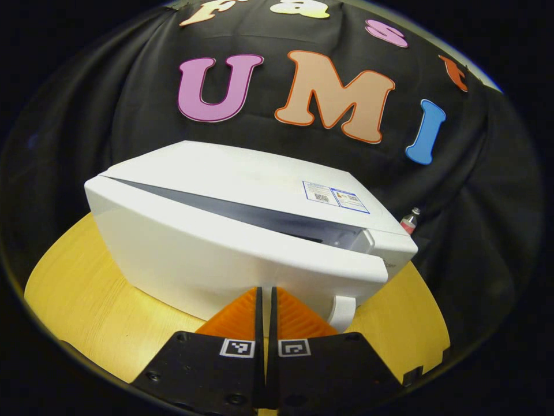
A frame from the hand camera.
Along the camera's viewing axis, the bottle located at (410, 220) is 0.49m out.
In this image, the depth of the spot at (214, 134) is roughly 0.54m.
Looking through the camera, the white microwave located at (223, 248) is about 0.11m away.
